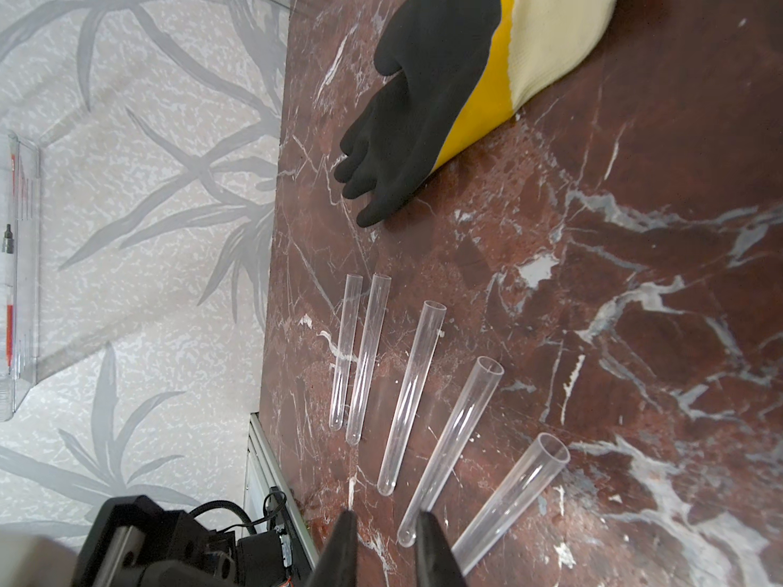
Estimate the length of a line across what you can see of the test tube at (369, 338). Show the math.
Physical span ~ 15.9 cm
Edges: (350, 444), (382, 275)
Apparent span = sqrt((382 - 350)**2 + (444 - 275)**2) = 172 px
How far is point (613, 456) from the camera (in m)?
0.147
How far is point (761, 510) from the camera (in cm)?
11.0
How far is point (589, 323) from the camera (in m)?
0.157
